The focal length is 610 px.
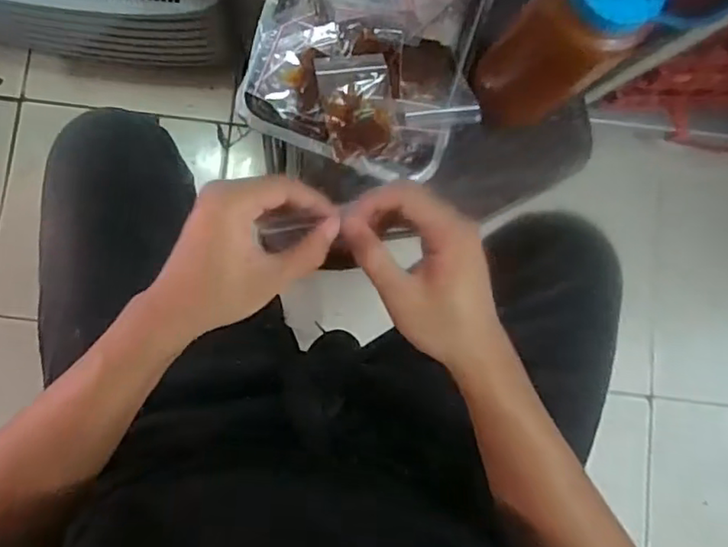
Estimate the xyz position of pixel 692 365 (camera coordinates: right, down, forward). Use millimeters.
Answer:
(640, 167, 1369)

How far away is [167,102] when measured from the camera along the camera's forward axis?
115.5 centimetres

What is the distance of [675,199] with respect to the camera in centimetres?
124.9

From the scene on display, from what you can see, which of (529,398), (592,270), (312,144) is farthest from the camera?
(592,270)

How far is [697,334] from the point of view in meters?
1.356

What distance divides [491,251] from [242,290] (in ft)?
1.249

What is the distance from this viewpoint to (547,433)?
421mm

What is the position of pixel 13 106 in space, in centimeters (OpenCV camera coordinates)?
(-64.7, -30.6, 101.3)

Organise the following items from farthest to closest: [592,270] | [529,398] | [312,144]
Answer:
[592,270]
[312,144]
[529,398]

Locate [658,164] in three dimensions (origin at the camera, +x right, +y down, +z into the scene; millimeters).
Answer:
(534, -212, 1206)

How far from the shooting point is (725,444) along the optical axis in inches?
49.50

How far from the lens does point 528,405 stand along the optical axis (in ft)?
1.360

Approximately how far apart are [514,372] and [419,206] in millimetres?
119

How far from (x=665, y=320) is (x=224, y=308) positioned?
3.914ft

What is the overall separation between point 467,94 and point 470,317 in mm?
279

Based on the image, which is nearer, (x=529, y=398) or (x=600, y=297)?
(x=529, y=398)

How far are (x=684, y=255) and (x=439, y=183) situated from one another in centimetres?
86.3

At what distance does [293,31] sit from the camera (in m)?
0.554

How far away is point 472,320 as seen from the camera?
0.400 m

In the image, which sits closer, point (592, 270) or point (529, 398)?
point (529, 398)

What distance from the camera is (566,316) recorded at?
66.8 centimetres

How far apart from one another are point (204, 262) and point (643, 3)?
1.087 feet

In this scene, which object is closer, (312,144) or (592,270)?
(312,144)
